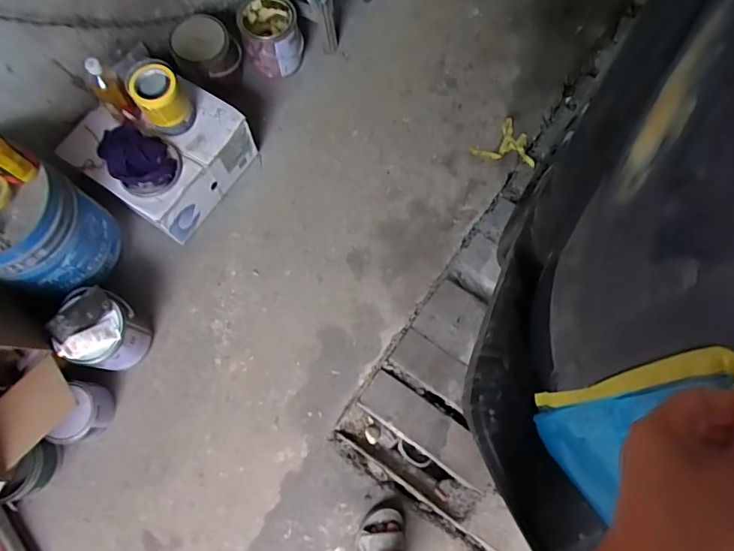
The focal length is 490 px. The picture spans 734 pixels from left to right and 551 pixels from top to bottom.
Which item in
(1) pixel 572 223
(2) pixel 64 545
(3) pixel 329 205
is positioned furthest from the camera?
(3) pixel 329 205

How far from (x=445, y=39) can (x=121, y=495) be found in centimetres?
145.1

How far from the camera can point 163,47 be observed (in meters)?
1.32

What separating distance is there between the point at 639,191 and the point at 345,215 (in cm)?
94.1

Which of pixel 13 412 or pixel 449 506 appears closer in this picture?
pixel 13 412

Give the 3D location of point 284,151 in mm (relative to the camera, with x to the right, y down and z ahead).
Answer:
(-229, -344, 1344)

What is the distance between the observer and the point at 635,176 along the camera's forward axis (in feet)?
1.32

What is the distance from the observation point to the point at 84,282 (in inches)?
39.63

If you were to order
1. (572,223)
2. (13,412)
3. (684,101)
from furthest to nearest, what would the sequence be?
1. (13,412)
2. (572,223)
3. (684,101)

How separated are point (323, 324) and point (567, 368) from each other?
71.7cm

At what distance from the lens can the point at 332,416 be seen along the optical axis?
1137mm

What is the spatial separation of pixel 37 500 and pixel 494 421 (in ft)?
3.29

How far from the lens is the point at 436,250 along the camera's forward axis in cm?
126.5

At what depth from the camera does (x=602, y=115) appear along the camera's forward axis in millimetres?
514

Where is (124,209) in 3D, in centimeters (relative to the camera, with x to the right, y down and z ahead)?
(-58.4, -16.0, 117.3)

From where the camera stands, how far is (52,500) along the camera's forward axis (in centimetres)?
106.9

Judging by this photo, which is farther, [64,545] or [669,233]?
[64,545]

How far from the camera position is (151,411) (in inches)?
42.26

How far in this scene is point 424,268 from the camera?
125.3 centimetres

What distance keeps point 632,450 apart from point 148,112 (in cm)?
114.5

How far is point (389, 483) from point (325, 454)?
16.0cm

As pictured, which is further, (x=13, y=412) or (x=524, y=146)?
(x=524, y=146)

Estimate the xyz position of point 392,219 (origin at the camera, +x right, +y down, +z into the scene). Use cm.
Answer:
(6.7, -14.9, 129.2)
